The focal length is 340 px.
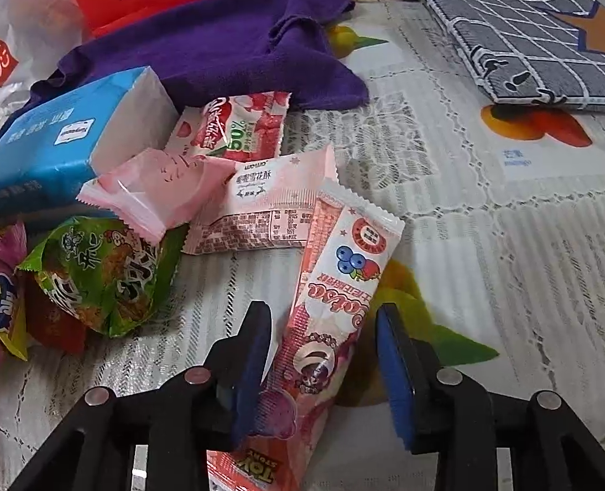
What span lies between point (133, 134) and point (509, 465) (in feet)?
0.758

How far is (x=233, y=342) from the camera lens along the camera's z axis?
3.69 inches

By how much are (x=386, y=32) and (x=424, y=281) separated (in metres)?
0.234

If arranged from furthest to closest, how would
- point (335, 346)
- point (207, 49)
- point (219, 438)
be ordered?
point (207, 49) > point (335, 346) > point (219, 438)

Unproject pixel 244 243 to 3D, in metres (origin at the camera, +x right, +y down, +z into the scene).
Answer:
(-0.026, -0.001, 0.151)

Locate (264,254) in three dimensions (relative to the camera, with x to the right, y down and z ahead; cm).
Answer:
(-1.7, 0.4, 15.3)

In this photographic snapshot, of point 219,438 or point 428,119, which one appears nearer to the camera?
point 219,438

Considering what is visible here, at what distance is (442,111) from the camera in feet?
0.599

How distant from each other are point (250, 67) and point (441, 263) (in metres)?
0.159

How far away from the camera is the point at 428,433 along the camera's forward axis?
63mm

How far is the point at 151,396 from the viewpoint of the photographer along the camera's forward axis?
0.075m

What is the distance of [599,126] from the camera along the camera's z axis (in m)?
0.158

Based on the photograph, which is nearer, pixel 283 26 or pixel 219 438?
pixel 219 438

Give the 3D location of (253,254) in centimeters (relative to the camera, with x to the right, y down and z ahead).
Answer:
(-2.2, 0.4, 15.4)

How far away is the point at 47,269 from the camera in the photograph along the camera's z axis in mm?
96

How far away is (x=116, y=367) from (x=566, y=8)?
51.7 cm

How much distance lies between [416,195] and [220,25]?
313mm

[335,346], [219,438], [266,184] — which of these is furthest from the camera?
[266,184]

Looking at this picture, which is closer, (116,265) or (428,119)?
(116,265)

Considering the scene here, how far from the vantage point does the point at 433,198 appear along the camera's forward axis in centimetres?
15.2

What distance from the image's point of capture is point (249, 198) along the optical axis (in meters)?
0.151

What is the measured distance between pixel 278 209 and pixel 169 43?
1.052ft

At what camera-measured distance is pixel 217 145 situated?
0.177 meters
